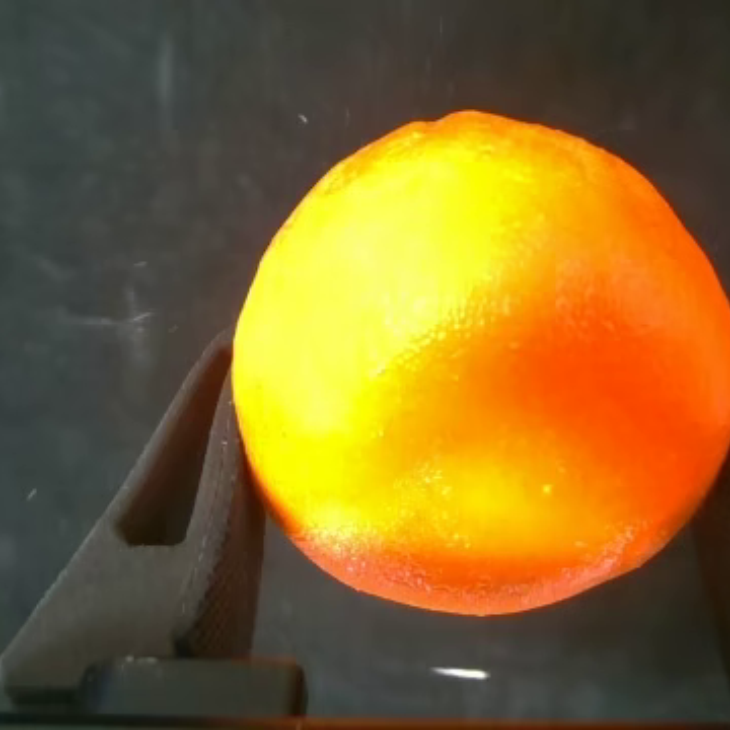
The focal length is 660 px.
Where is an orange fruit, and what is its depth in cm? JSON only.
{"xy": [487, 347], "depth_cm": 7.7}
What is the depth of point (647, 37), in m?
0.14
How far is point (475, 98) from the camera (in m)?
0.15
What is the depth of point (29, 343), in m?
0.18
